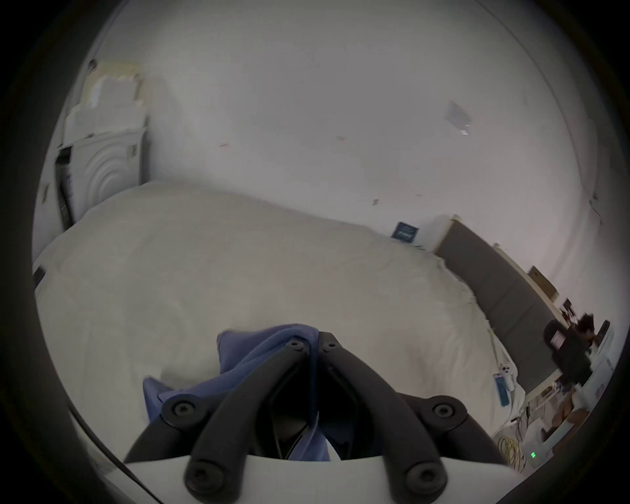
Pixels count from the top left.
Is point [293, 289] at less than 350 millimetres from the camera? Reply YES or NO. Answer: NO
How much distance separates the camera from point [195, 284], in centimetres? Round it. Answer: 41
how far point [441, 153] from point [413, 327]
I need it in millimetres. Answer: 1090
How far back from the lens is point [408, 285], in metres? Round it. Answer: 0.72
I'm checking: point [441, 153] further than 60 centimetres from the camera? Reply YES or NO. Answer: YES
